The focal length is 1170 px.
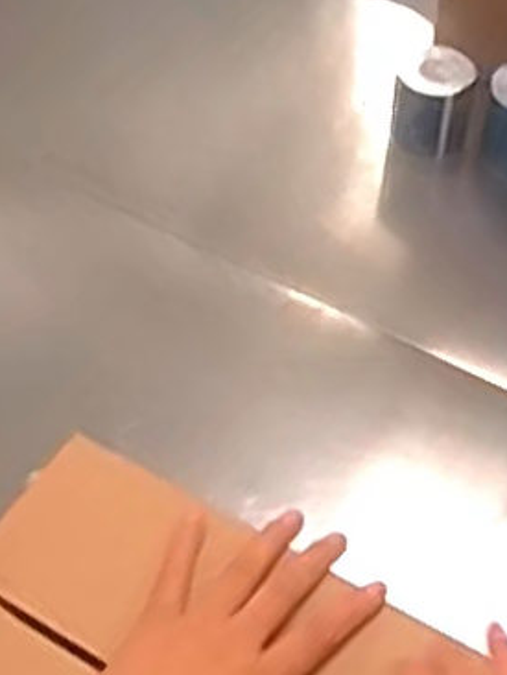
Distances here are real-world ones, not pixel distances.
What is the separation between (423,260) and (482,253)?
69 mm

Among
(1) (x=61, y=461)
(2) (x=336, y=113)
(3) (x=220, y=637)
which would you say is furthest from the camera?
(2) (x=336, y=113)

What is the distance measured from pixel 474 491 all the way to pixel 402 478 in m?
0.075

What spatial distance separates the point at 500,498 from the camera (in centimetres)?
115.8

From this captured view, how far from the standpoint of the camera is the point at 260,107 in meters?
1.395

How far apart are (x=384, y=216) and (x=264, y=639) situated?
844 mm

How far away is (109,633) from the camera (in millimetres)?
592

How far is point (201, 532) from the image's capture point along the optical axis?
624 millimetres

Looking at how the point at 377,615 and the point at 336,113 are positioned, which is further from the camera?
the point at 336,113

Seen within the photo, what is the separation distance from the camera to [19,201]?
1.385 metres

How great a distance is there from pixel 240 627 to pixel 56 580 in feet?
0.328

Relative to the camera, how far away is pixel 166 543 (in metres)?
0.619

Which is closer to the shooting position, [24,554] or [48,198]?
[24,554]

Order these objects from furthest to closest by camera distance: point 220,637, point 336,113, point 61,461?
point 336,113
point 61,461
point 220,637

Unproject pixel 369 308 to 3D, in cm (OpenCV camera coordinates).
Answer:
(13.6, -3.4, 136.7)

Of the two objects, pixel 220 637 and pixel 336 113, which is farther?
pixel 336 113

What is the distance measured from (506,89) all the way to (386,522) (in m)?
0.512

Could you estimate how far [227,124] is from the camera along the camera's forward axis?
1.404 metres

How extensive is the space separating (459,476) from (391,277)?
0.280 metres

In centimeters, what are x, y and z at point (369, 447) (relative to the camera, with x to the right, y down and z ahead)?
(12.2, 11.4, 122.6)

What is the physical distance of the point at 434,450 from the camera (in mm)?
1200

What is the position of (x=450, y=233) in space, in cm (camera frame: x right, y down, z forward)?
(23.0, -12.1, 134.8)

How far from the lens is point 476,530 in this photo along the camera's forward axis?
115.9 cm
